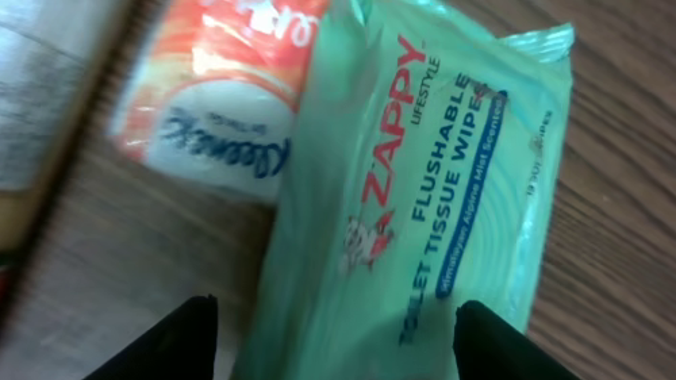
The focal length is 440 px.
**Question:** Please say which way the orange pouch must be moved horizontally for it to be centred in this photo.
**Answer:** right

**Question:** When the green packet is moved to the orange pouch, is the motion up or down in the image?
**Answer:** up

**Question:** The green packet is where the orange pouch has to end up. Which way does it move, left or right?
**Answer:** right

